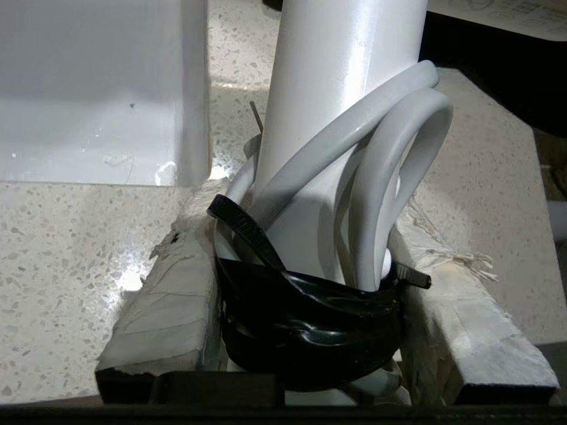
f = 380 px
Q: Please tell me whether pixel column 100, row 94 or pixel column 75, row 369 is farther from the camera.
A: pixel column 100, row 94
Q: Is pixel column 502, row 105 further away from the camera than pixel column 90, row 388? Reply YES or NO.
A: YES.
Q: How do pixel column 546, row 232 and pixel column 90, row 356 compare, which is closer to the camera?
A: pixel column 90, row 356
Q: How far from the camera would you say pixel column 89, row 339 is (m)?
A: 0.217
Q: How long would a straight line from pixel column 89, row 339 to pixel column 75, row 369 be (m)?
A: 0.017
